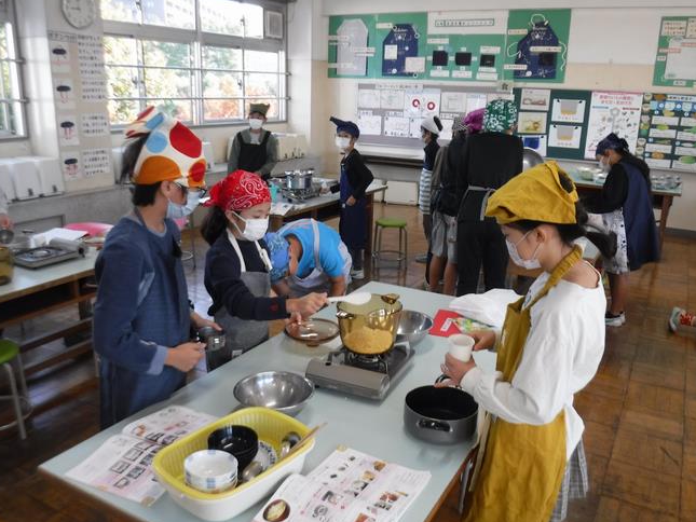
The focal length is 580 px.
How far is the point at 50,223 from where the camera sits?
5.15m

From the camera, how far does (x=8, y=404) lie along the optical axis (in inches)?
122

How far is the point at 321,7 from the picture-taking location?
8539 millimetres

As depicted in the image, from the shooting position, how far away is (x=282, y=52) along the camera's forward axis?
8.55 m

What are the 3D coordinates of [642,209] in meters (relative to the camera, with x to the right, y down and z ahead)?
(2.13, -0.37, 4.23)

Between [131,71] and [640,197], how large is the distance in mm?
5086

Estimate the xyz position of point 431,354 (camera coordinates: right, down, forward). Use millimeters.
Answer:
(302, 340, 2120)

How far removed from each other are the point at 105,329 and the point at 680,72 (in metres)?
7.38

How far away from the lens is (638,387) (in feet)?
11.5

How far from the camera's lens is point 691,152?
7.00 metres

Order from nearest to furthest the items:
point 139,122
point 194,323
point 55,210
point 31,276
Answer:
point 139,122, point 194,323, point 31,276, point 55,210

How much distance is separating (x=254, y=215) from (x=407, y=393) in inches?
32.4

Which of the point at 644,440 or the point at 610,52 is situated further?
the point at 610,52

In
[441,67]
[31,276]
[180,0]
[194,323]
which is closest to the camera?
[194,323]

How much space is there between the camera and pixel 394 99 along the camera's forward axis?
27.9ft

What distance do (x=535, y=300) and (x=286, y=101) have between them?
7.83 m

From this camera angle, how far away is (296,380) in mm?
1772

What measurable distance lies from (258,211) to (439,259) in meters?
3.01

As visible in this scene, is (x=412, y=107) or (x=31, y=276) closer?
(x=31, y=276)

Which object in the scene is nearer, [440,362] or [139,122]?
[139,122]

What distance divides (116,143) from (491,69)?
4829 millimetres

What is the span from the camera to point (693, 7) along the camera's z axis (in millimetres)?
6610

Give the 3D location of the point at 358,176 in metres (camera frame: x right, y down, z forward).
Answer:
(0.09, -0.72, 4.92)
